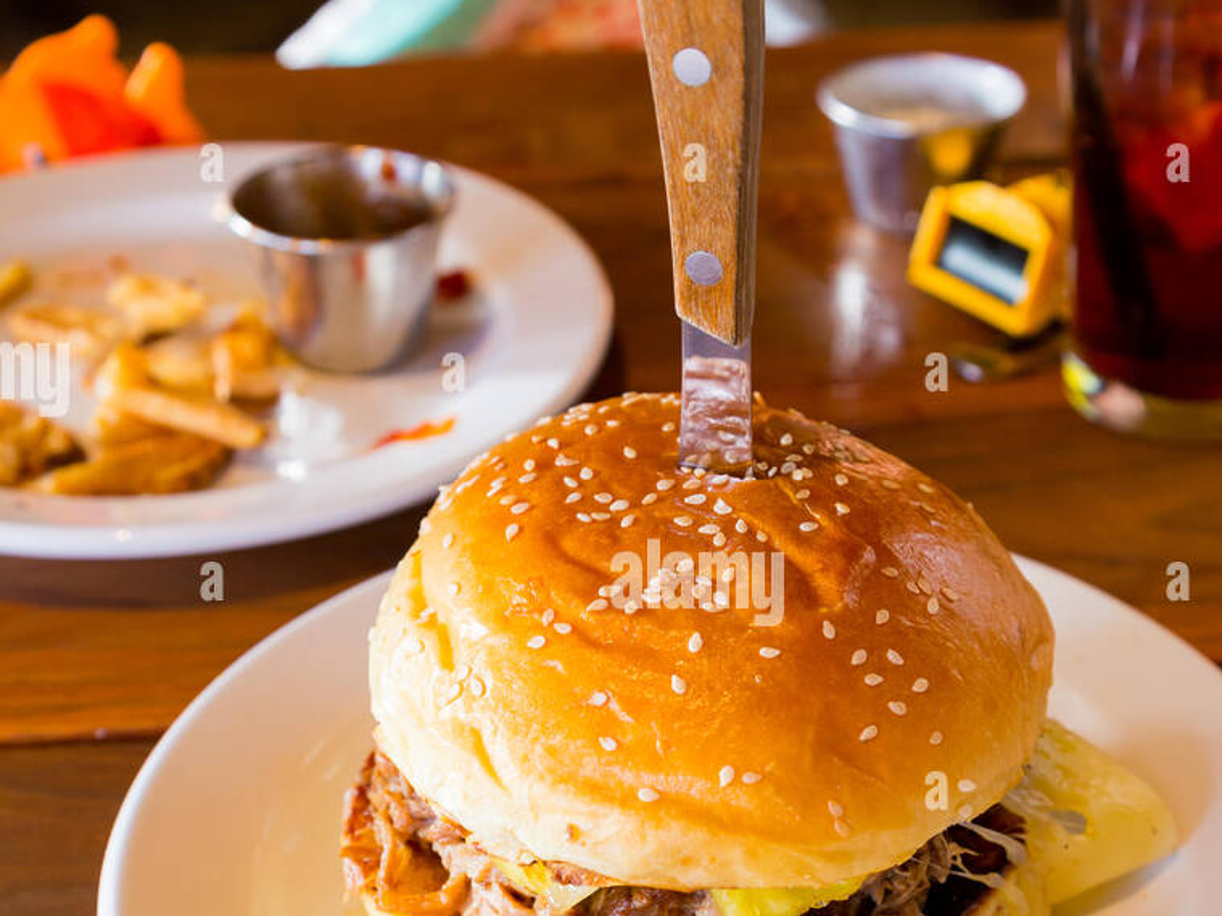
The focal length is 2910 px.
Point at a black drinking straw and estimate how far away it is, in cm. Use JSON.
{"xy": [1084, 33], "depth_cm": 67.2}
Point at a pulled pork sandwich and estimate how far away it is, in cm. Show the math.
Pixel: (718, 757)
Edges: (377, 691), (1169, 845)
Size in pixels = sqrt((1169 - 377)^2 + (845 - 691)^2) = 807 px
Actual size ≈ 14.0 cm
Distance from the camera = focal length * actual size / size in pixels = 2910 * 14.0 / 807 = 50.5 cm
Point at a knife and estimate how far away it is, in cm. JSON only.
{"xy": [699, 42], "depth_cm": 47.4}
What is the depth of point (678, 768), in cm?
48.3
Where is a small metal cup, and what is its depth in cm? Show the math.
Pixel: (345, 250)
Edges: (337, 147), (356, 371)
Size in pixels = sqrt((356 - 337)^2 + (371 - 147)^2) = 225 px
Actual size ≈ 5.6 cm
Distance from the camera = focal length * actual size / size in pixels = 2910 * 5.6 / 225 = 72.4 cm
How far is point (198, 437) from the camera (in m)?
0.690
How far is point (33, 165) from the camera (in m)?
0.816
